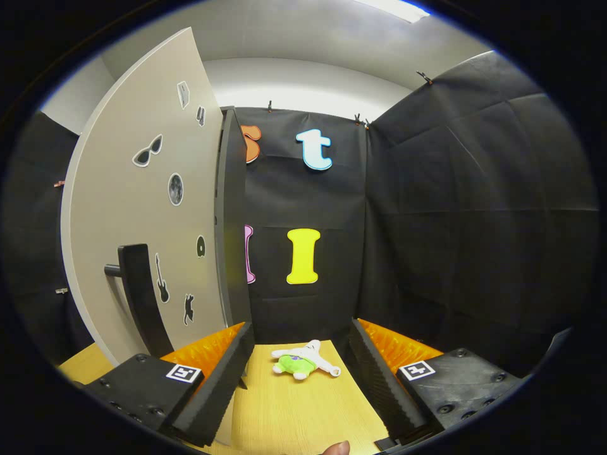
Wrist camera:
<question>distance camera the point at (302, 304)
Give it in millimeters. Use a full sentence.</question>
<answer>The distance from the camera to the point at (302, 304) is 1046 millimeters.</answer>
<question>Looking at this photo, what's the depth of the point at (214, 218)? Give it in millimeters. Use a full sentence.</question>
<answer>From the viewpoint of this photo, the point at (214, 218) is 419 millimeters away.</answer>
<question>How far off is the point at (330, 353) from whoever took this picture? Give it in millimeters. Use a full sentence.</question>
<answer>From the viewpoint of this photo, the point at (330, 353) is 736 millimeters away.</answer>
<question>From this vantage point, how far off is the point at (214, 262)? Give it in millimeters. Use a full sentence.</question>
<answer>The camera is separated from the point at (214, 262) by 403 millimeters.</answer>
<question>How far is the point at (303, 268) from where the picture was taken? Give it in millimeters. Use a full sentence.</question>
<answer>The point at (303, 268) lies at roughly 1046 millimeters from the camera.</answer>
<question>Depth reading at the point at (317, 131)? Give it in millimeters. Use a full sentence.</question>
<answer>Relative to the camera, the point at (317, 131) sits at a depth of 1061 millimeters.</answer>
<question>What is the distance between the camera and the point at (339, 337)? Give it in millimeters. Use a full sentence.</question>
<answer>The distance from the camera to the point at (339, 337) comes out to 1114 millimeters.</answer>
